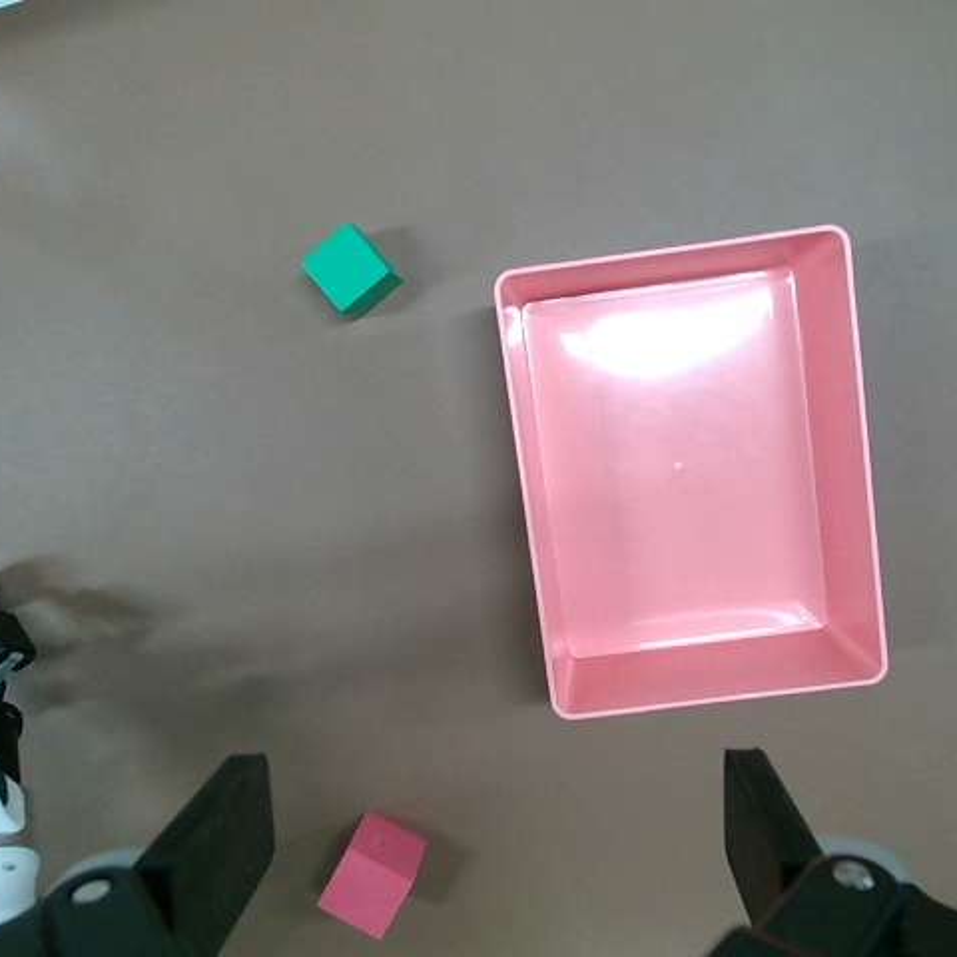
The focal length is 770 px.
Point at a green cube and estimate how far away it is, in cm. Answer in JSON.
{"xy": [347, 268], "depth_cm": 57.7}
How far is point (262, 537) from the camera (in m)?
0.655
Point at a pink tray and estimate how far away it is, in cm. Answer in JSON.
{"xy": [688, 379], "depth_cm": 62.1}
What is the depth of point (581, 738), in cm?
66.5
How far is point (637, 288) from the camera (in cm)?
61.3
